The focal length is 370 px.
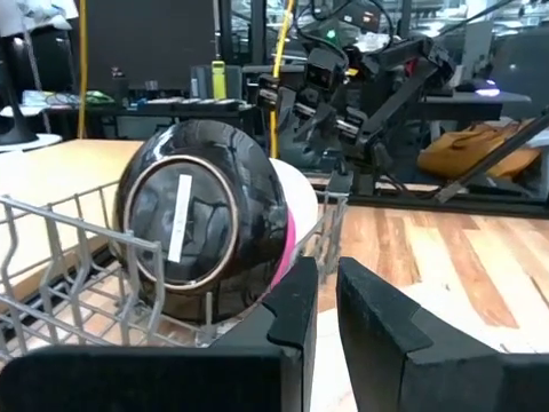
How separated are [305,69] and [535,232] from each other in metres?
0.522

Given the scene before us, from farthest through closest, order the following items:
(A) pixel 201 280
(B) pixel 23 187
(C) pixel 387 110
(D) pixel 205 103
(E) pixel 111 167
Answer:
(D) pixel 205 103 → (E) pixel 111 167 → (B) pixel 23 187 → (C) pixel 387 110 → (A) pixel 201 280

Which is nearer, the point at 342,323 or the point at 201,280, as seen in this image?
the point at 342,323

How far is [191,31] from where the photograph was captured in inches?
115.74

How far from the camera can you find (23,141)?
2145mm

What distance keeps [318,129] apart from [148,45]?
2.815 metres

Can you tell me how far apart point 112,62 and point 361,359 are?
3.336m

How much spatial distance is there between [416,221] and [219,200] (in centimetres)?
51.3

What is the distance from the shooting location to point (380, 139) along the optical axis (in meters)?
0.714

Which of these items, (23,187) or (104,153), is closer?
(23,187)

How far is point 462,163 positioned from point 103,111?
242.3 cm

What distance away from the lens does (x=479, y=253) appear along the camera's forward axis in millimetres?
593

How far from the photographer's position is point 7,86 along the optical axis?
2.037 metres

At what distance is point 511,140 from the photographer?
0.713m

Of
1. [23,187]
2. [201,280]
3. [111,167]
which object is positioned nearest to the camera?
[201,280]

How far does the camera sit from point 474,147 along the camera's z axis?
1666mm

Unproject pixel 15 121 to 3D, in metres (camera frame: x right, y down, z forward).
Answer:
(-1.482, -0.481, 2.141)

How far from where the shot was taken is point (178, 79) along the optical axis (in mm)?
3010

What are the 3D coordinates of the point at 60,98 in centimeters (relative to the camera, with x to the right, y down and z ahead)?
(-165.1, -82.4, 288.0)

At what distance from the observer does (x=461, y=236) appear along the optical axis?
2.160 feet

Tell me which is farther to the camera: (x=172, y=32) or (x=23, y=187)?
(x=172, y=32)

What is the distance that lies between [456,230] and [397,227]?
0.359 ft

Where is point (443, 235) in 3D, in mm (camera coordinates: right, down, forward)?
(307, 53, 664)
